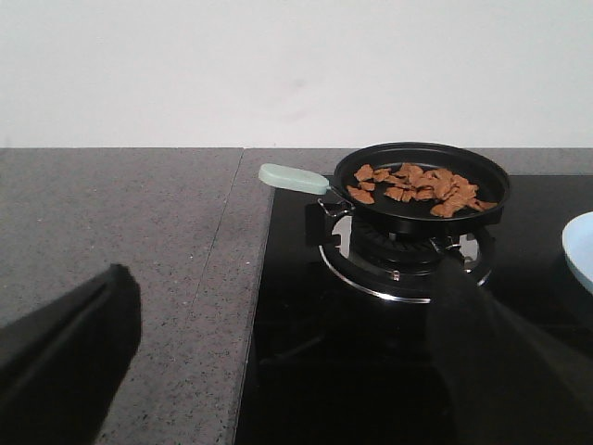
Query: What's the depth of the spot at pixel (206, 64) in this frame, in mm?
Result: The z-distance from the camera to the spot at pixel (206, 64) is 657 mm.
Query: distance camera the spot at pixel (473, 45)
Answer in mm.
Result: From the viewpoint of this photo, the spot at pixel (473, 45) is 639 mm away.
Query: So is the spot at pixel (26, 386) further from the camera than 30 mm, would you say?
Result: yep
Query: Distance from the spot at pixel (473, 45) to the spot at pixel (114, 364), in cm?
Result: The distance separating the spot at pixel (114, 364) and the spot at pixel (473, 45) is roughly 66.3 cm.
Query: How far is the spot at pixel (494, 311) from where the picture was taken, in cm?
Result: The spot at pixel (494, 311) has a depth from the camera of 8.8 cm.
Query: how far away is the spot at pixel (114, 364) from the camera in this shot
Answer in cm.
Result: The spot at pixel (114, 364) is at a depth of 9.4 cm.
